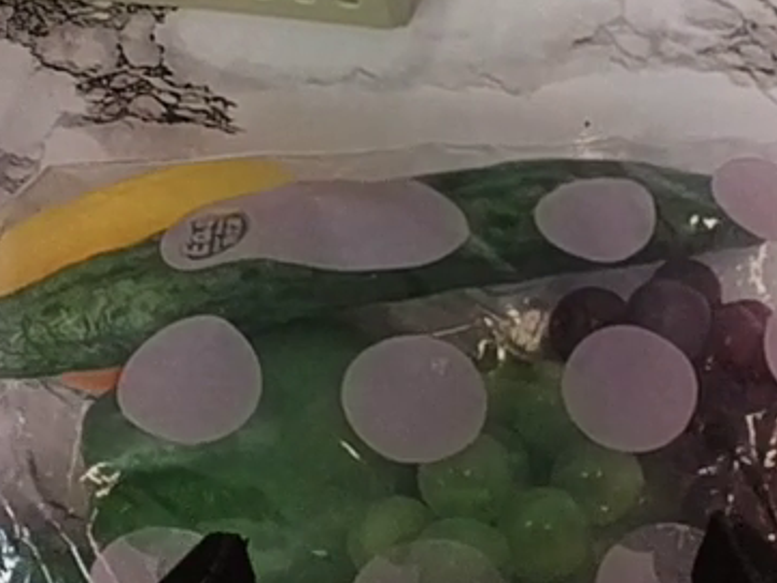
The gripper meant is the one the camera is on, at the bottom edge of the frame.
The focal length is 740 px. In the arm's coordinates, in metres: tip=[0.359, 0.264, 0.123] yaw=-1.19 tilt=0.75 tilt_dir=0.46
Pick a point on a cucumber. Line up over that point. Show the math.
Cucumber: at (85, 317)
Spot straight below the gripper: (482, 538)
Error right in the image ≈ -0.084 m
Error up in the image ≈ 0.039 m
Image right, in the arm's axes = (cos(yaw), sin(yaw)) = (cos(-1.19), sin(-1.19)) = (0.372, -0.928)
Image up, in the arm's axes = (-sin(yaw), cos(yaw)) = (0.928, 0.372)
Move = error right × image right + error up × image up = -0.084 × (0.372, -0.928) + 0.039 × (0.928, 0.372) = (0.005, 0.092) m
Goal = tip + move = (0.359, 0.264) + (0.005, 0.092) = (0.364, 0.356) m
Distance to move = √(0.005² + 0.092²) = 0.092 m
Lined up before moving (within 0.02 m)? 0.092 ≥ 0.02, so no
